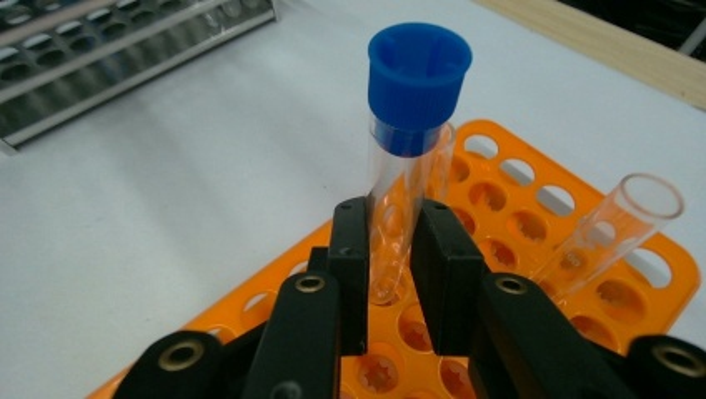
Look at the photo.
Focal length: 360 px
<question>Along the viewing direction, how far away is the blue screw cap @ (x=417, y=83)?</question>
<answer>It's 54 mm away.</answer>
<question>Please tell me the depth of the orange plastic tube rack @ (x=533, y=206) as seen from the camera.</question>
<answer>Somewhere near 167 mm.</answer>
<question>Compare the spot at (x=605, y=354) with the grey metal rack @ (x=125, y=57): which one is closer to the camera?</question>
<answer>I'd say the spot at (x=605, y=354).</answer>
